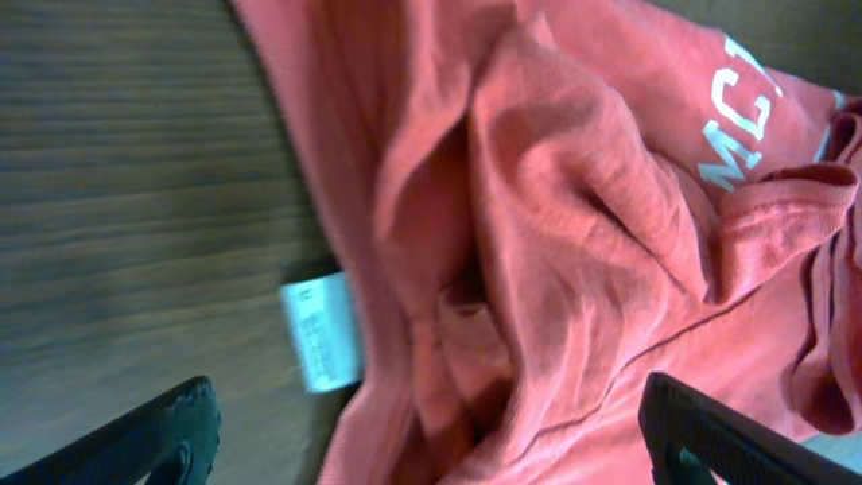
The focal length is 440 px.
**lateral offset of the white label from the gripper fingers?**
1.3 in left

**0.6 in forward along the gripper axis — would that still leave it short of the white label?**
yes

